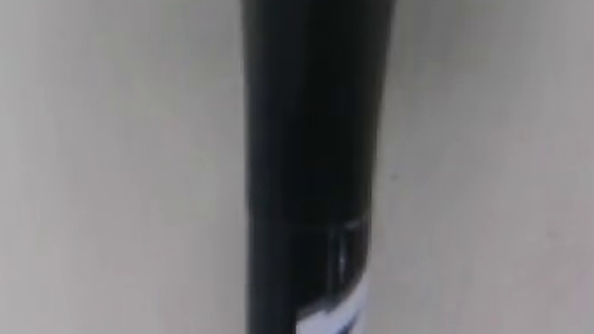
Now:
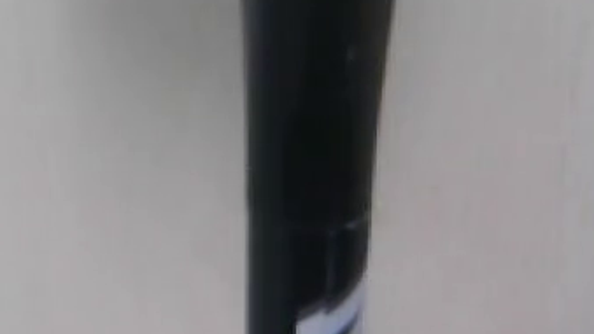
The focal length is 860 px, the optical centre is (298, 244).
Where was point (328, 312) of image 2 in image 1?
moved
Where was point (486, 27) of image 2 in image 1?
out of view
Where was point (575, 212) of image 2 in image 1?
out of view
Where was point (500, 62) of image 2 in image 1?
out of view
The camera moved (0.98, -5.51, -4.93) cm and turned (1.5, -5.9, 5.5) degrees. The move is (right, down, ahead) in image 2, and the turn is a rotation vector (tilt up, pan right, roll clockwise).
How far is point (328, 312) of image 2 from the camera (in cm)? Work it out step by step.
Match in image 1: it moved, so can't triangulate
Estimated depth ≈ 8.9 cm
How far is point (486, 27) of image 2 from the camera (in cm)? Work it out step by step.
Match in image 1: out of view, so can't triangulate
Estimated depth ≈ 14.7 cm
